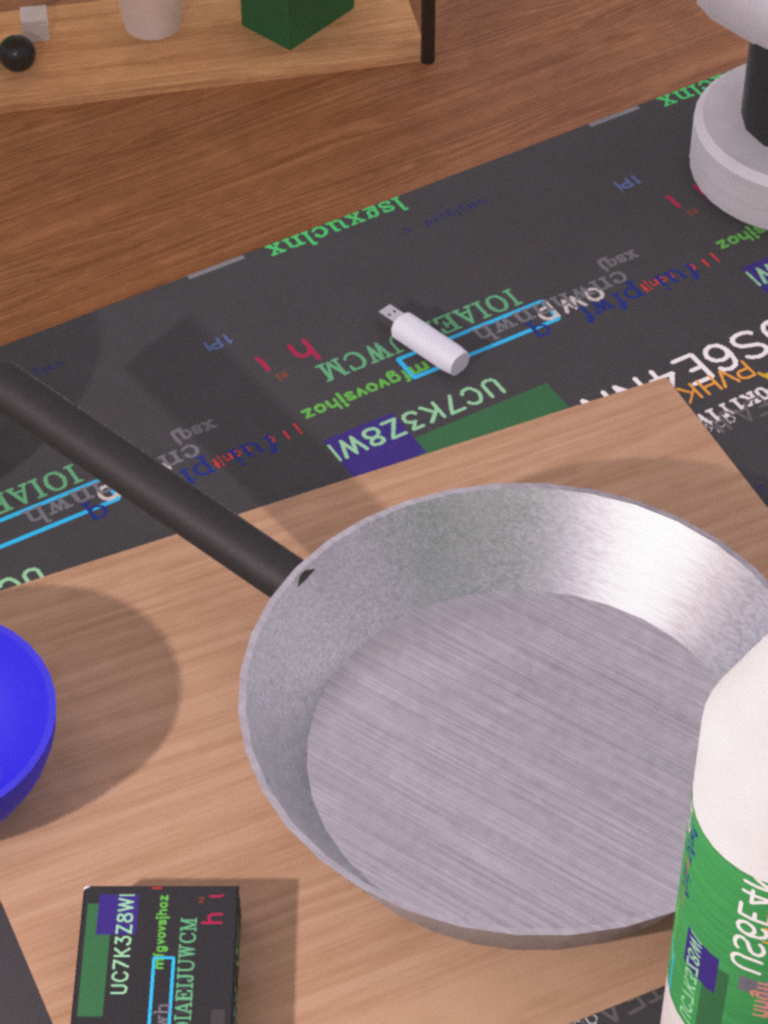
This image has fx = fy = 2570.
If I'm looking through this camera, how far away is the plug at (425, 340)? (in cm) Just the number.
125.0
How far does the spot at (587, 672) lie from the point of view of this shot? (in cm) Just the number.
111.3
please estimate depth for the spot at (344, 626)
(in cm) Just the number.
111.7
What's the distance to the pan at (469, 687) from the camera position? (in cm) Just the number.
110.7
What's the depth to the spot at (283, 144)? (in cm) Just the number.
266.4
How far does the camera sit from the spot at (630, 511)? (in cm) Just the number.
112.7
